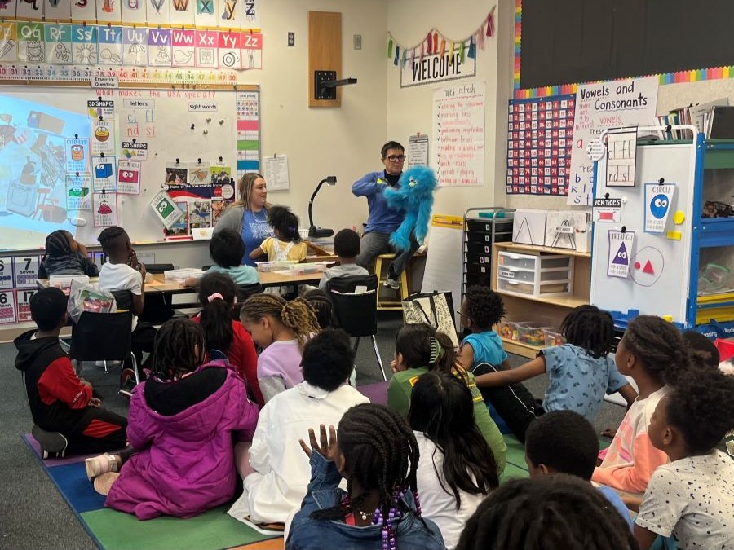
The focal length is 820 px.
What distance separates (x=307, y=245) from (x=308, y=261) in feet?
3.19

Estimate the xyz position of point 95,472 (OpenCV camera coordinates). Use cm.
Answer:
(-116, 84, 350)

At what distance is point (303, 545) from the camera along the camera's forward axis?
1.66 m

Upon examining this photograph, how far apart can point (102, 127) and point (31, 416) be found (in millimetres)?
2813

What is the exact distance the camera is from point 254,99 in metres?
7.15

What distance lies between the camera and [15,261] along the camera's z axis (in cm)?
636

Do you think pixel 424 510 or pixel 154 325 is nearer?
pixel 424 510

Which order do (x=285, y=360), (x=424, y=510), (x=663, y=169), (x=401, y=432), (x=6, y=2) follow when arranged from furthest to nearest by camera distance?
(x=6, y=2), (x=663, y=169), (x=285, y=360), (x=424, y=510), (x=401, y=432)

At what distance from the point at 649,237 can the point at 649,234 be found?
0.7 inches

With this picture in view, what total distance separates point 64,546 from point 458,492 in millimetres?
1600

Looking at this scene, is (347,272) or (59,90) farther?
(59,90)

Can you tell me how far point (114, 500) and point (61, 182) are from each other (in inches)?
151

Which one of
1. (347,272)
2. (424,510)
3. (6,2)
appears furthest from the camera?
(6,2)

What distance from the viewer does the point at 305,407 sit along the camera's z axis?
294cm

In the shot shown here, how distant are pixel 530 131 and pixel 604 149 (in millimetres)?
1427

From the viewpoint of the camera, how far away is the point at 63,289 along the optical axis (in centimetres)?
494

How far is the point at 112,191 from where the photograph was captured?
263 inches

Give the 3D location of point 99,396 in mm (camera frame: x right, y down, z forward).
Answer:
(-1609, 732, 4938)

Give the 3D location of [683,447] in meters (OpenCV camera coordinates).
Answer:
(0.78, 0.43, 2.02)

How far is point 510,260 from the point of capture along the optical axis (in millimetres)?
6094

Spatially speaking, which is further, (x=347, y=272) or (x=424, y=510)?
(x=347, y=272)

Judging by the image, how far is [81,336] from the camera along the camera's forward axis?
15.0 feet

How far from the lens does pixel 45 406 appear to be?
3.77m
